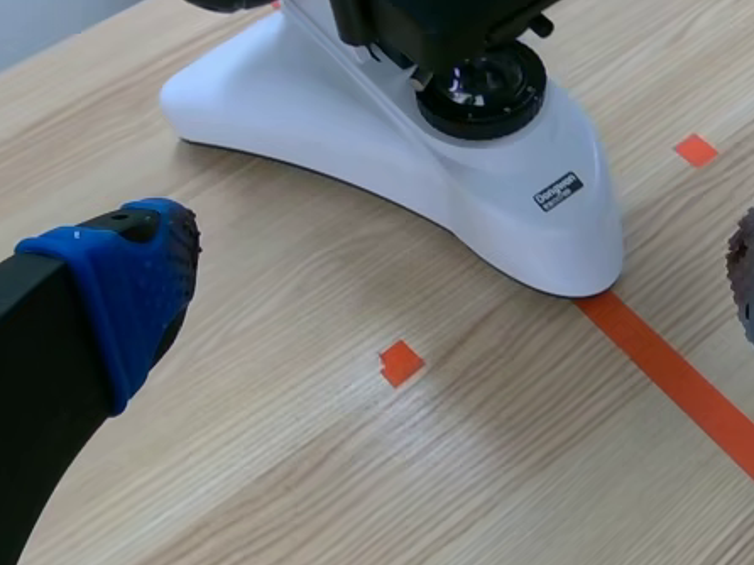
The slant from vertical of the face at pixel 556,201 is 67°.
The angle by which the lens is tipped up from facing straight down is 31°.
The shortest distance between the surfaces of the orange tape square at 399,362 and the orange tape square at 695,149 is 0.194 m.
